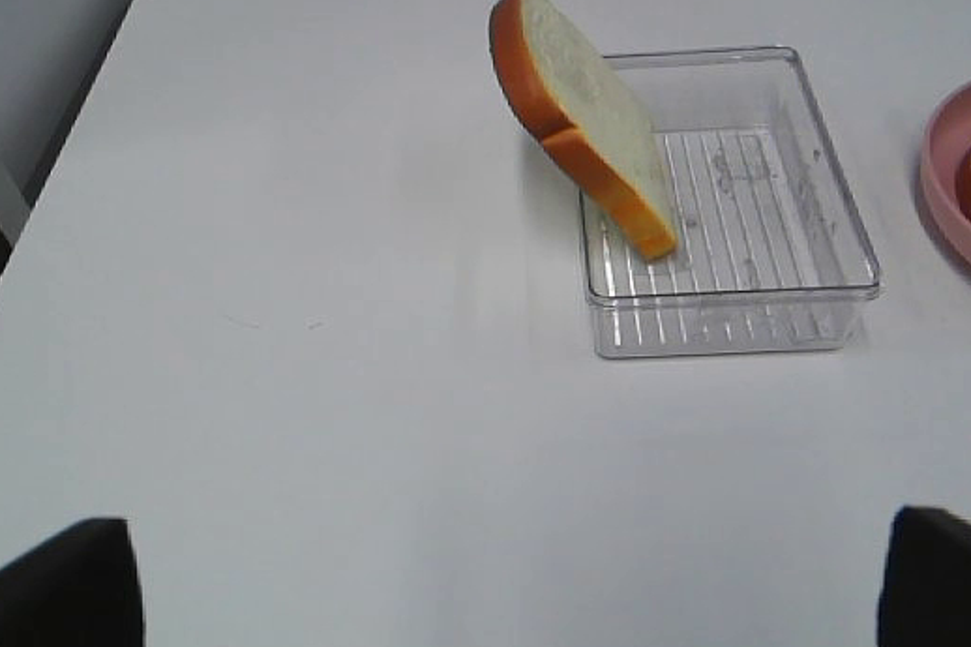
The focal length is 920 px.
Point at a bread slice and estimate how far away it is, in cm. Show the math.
Position in the image: (570, 98)
Endpoints: (493, 11), (674, 217)
Span in pixels = sqrt((674 - 493)^2 + (217 - 11)^2) = 274 px
True span ≈ 14.0 cm
Depth = focal length * true span / span in pixels = 920 * 14.0 / 274 = 47.0 cm
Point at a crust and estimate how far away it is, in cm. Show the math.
Position in the image: (520, 79)
Endpoints: (494, 8), (645, 257)
Span in pixels = sqrt((645 - 494)^2 + (257 - 8)^2) = 291 px
True span ≈ 14.5 cm
Depth = focal length * true span / span in pixels = 920 * 14.5 / 291 = 45.8 cm
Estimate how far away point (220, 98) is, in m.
0.606
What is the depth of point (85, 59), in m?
0.663
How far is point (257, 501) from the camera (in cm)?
40.9
